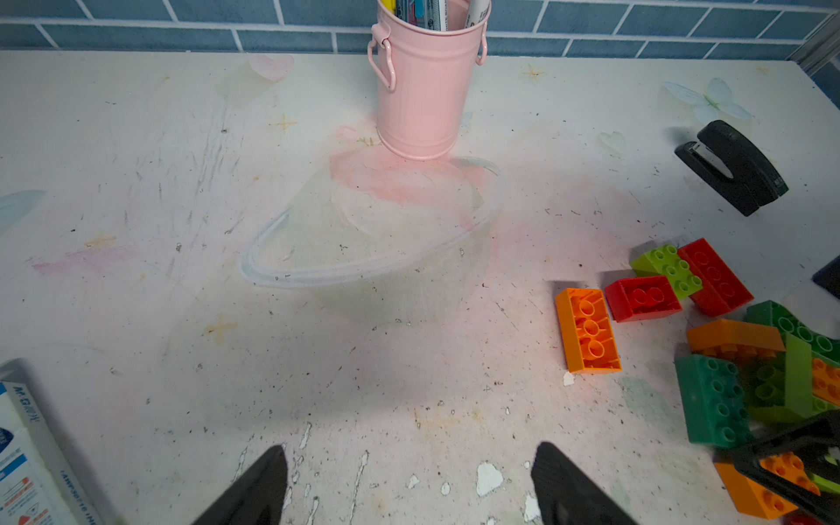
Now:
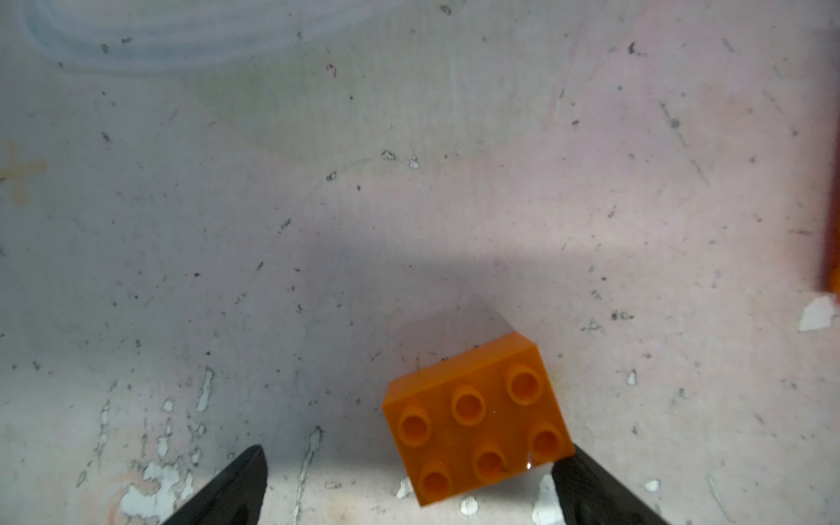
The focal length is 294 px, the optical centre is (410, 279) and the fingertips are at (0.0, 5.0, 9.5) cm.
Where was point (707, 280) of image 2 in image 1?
[526, 366]
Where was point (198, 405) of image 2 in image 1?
[300, 445]
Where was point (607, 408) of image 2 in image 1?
[500, 426]
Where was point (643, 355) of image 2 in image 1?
[510, 400]
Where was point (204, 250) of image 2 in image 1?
[313, 362]
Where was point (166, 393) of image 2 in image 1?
[282, 439]
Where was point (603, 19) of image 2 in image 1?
[472, 275]
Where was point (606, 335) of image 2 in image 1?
[493, 392]
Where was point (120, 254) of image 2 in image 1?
[269, 365]
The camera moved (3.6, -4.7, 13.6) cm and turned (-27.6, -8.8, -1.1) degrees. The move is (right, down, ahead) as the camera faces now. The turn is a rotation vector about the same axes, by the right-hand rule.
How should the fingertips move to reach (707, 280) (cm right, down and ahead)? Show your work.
Match in image 1: (526, 366)
Lens distortion: small
Corrected for the turn = (526, 366) rotated by (27.6, 8.8, 1.1) degrees = (578, 225)
Disparity in x = 578 − 707 = -129 px
Pixels from centre = 578 − 410 = 168 px
Depth = (focal length × move right − pixels from centre × move ahead) / disparity = (294 × 3.6 − 168 × 13.6) / (-129) = (1058.4 − 2284.8) / (-129) = -1226.4 / (-129) = 9.5 cm
Right of the camera = (x − centre x) × depth / focal length = (707 − 410) × 9.5 / 294 = 9.6 cm
Down from the camera = (y − centre y) × depth / focal length = (280 − 279) × 9.5 / 294 = 0.0 cm
From the fingertips = (right, down, depth) − fingertips = (9.6, 0.0, 9.5) − (0.0, 5.0, 9.5) = (9.6, -5.0, 0.0) cm
Between the fingers? no
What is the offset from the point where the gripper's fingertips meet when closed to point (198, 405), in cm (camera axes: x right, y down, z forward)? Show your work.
Match in image 1: (300, 445)
Lens distortion: small
Corrected for the turn = (300, 445) rotated by (27.6, 8.8, 1.1) degrees = (359, 284)
Disparity in x = 359 − 198 = 161 px
Pixels from centre = 359 − 410 = -51 px
Depth = (focal length × move right − pixels from centre × move ahead) / disparity = (294 × 3.6 − (-51) × 13.6) / 161 = (1058.4 − (-693.6)) / 161 = 1752 / 161 = 10.9 cm
Right of the camera ≈ -7.9 cm
Down from the camera ≈ 4.3 cm
From the fingertips = (right, down, depth) − fingertips = (-7.9, 4.3, 10.9) − (0.0, 5.0, 9.5) = (-7.9, -0.7, 1.4) cm
Between the fingers? no
